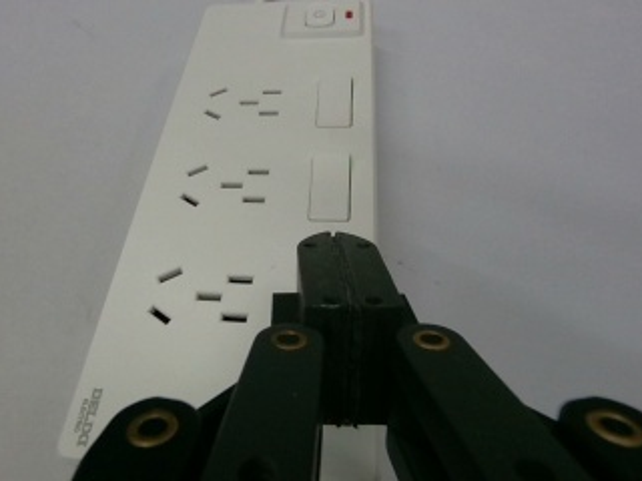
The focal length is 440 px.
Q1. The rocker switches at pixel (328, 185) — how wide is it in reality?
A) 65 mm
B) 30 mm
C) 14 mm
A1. C

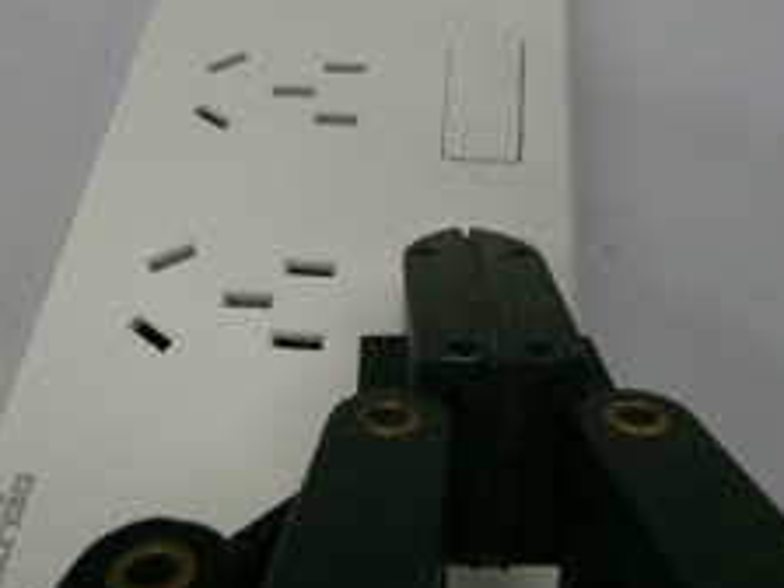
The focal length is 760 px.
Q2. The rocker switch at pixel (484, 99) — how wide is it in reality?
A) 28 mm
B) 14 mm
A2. B

